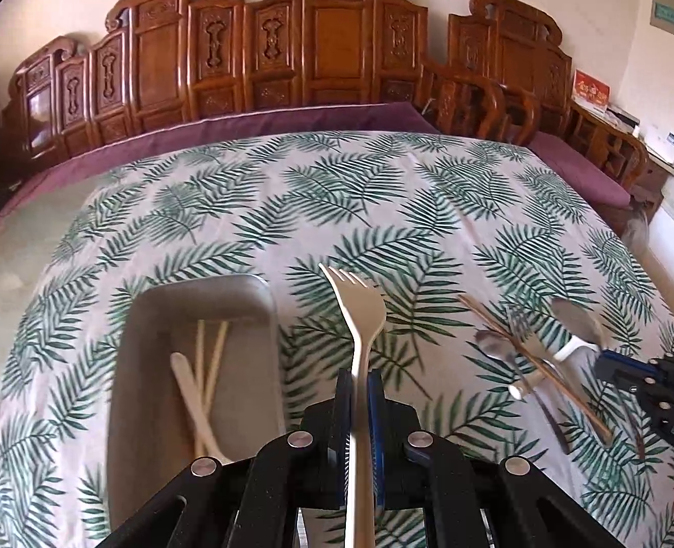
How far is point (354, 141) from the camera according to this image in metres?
0.54

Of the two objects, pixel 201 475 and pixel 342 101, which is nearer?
pixel 201 475

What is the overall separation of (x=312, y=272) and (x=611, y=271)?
435 millimetres

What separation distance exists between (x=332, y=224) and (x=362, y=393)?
276 mm

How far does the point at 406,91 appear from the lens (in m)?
1.08

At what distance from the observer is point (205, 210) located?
38.9 cm

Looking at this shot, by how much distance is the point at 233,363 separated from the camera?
236 millimetres

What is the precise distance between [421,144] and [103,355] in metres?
0.60

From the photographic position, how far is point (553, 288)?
304 millimetres

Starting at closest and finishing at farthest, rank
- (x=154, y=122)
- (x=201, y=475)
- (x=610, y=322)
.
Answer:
(x=201, y=475) → (x=610, y=322) → (x=154, y=122)

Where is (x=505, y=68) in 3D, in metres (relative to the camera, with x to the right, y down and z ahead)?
(0.716, -0.936, 1.017)

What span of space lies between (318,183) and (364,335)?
0.35 m

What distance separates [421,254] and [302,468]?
29.2 centimetres

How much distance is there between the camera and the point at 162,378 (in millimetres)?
222

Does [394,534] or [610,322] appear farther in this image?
[610,322]

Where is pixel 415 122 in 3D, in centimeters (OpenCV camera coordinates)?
(25.6, -52.3, 95.6)

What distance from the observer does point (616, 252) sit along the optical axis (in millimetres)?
369

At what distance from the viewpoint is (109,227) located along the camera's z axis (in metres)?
0.38

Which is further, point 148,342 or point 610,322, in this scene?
point 610,322

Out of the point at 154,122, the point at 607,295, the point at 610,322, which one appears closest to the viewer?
the point at 610,322

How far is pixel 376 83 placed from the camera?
1056 millimetres

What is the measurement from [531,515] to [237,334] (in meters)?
0.25

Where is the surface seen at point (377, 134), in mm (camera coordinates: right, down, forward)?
(75, -277, 572)
